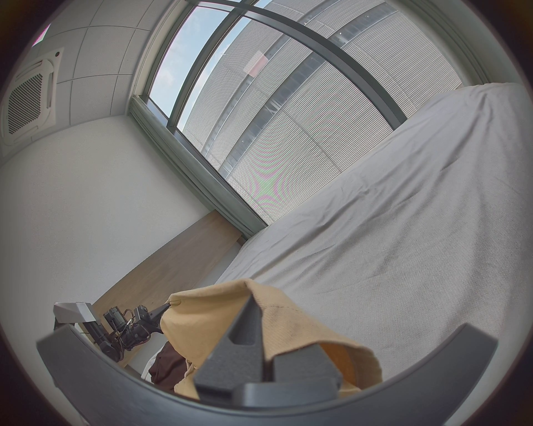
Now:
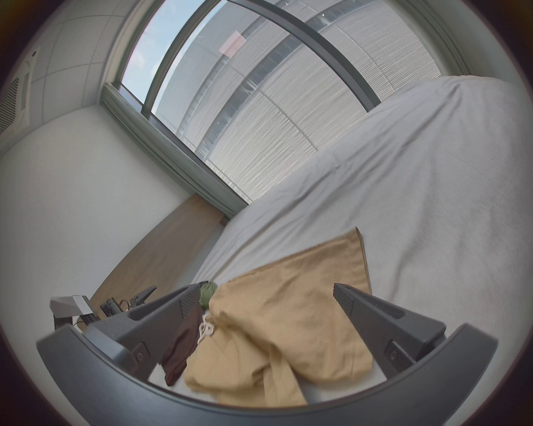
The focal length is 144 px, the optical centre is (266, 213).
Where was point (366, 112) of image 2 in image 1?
[392, 130]
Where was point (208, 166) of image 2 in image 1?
[230, 184]
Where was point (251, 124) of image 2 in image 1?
[274, 144]
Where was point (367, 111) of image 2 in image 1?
[394, 128]
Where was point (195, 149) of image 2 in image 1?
[219, 166]
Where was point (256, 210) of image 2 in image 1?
[275, 233]
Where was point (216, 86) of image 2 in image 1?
[239, 105]
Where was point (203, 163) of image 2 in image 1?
[225, 181]
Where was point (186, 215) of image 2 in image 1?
[203, 232]
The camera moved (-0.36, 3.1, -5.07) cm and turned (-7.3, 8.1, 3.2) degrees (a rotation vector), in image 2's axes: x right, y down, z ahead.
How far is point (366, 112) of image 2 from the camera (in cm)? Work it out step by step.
Match in image 1: (392, 130)
Lens distortion: too large to triangulate
Depth ≈ 78.0 cm
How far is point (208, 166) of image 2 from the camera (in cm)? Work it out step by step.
Match in image 1: (230, 184)
Lens distortion: small
Corrected for the turn = (230, 184) rotated by (7.3, -8.1, -3.2) degrees = (203, 165)
Shift in x = 203 − 208 = -5 px, too small to triangulate
Depth ≈ 135.3 cm
